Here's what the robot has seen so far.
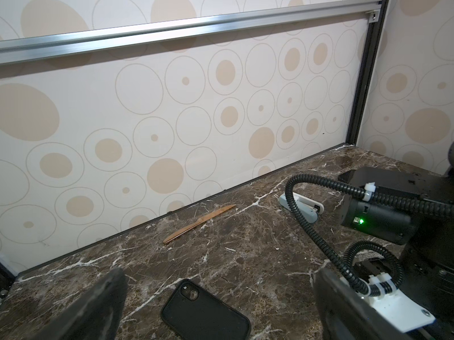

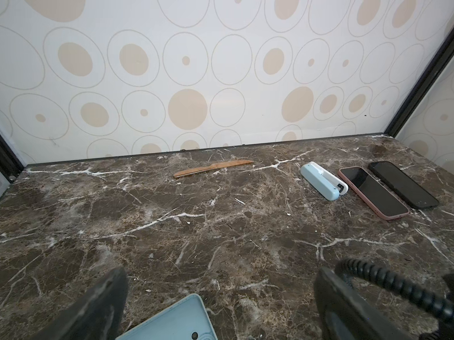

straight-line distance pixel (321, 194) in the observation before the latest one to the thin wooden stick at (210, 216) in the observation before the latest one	32 cm
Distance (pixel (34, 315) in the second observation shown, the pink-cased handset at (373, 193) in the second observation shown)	65 cm
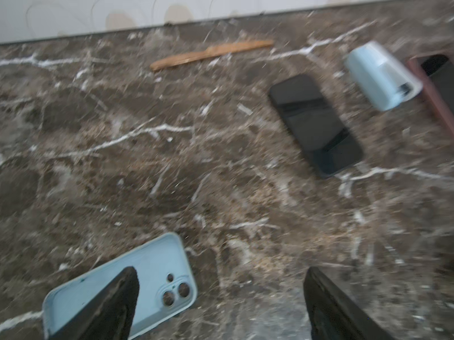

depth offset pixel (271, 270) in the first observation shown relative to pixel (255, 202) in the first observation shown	-17 cm
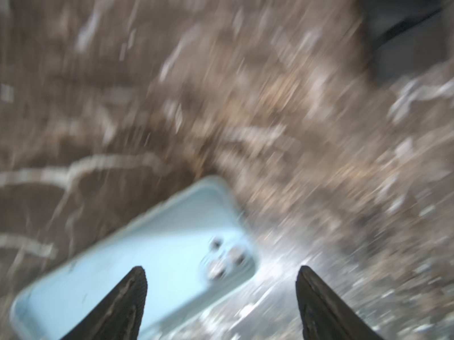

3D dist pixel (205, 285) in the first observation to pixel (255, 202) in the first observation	25 cm
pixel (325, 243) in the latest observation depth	16 cm
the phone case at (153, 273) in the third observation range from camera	21 cm
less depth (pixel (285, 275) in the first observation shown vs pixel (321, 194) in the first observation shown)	Pixel (285, 275) in the first observation shown
